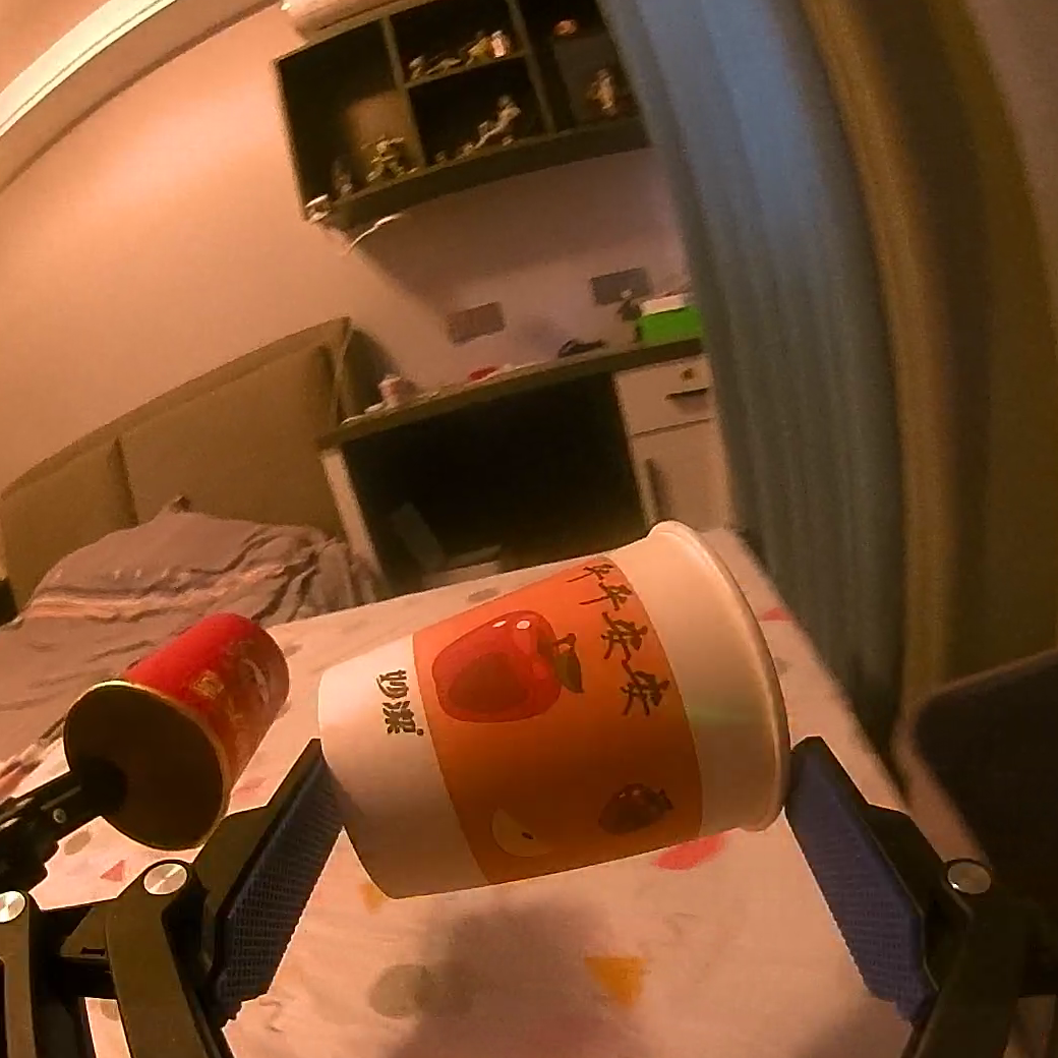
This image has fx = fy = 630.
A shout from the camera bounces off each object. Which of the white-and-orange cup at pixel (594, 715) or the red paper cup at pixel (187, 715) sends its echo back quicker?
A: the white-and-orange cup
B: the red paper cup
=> A: the white-and-orange cup
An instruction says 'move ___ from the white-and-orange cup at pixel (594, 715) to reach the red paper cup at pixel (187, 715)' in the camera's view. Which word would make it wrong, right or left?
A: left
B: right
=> B: right
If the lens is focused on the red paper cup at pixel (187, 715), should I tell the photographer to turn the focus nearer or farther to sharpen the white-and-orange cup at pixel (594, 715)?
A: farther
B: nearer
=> B: nearer
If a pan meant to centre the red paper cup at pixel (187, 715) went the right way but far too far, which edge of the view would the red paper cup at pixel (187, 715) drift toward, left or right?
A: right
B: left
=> A: right
